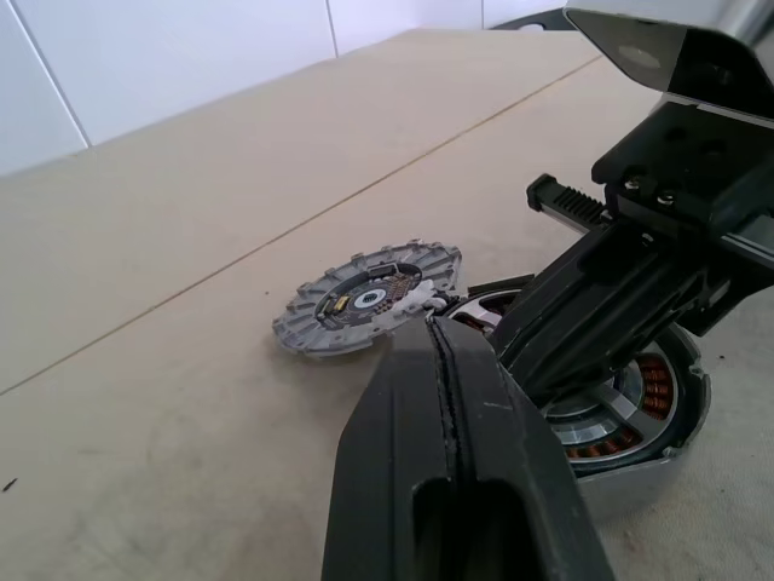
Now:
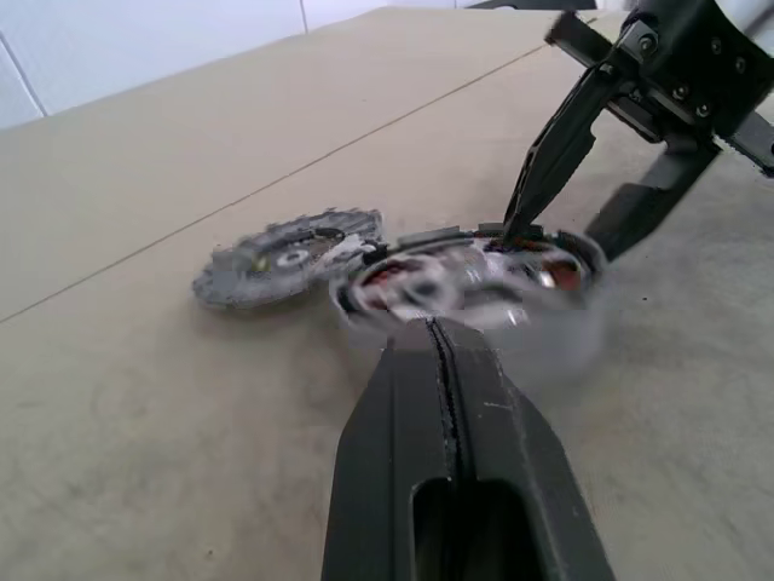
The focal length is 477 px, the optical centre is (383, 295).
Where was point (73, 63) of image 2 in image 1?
[116, 94]
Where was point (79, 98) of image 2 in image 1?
[120, 127]
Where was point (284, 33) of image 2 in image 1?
[316, 58]
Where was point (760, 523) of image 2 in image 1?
out of view
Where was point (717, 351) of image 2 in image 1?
out of view
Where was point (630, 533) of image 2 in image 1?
out of view
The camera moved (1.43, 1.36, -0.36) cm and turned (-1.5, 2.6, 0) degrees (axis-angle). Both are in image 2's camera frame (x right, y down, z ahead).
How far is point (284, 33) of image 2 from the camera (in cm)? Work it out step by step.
In image 1: (316, 58)
Lens distortion: small
With the camera's turn undone = (316, 58) rotated by (1.5, -2.6, 0) degrees = (293, 40)
Parallax in x = 293 - 284 = 9 px, too small to triangulate
Estimated depth ≈ 70.1 cm
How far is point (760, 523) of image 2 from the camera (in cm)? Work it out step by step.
In image 1: out of view, so can't triangulate
Estimated depth ≈ 12.2 cm
